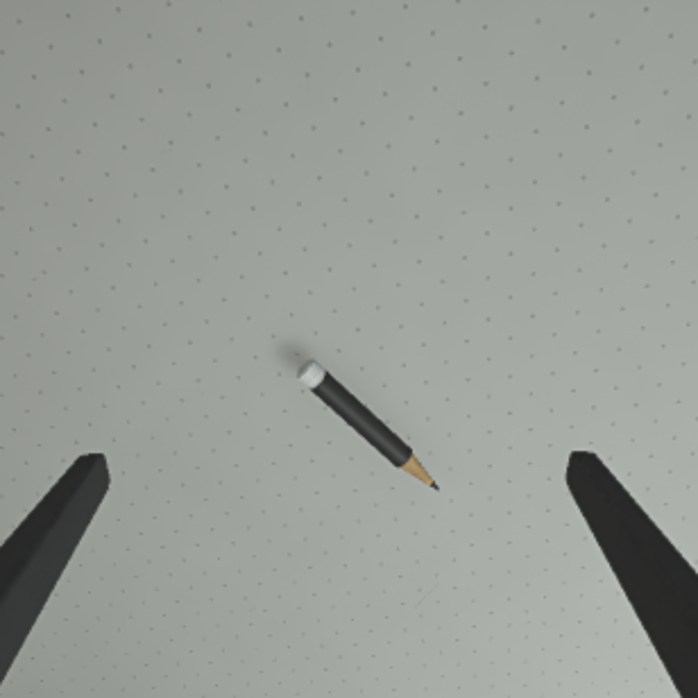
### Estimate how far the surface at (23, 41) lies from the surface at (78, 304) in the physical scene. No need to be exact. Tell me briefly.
About 10 cm.

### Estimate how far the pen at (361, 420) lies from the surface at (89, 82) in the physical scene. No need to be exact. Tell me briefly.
About 17 cm.

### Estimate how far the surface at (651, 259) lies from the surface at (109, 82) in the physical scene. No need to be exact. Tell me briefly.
About 22 cm.

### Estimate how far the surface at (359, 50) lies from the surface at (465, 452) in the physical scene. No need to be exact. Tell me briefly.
About 17 cm.

